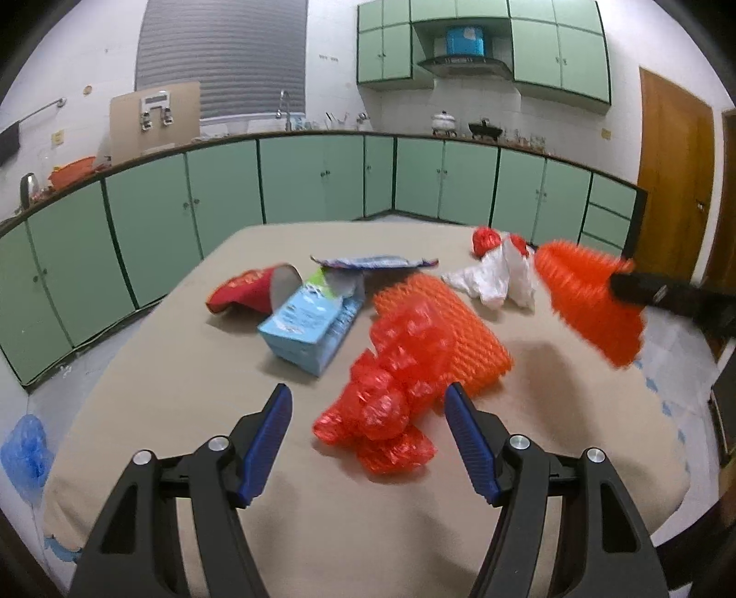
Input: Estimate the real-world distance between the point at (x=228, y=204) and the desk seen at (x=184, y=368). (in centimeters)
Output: 139.4cm
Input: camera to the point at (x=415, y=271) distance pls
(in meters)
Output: 0.334m
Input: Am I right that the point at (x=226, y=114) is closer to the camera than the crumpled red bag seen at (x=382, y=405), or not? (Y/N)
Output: N
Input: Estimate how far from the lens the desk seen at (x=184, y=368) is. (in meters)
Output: 0.200m
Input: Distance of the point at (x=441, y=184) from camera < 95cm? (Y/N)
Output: N
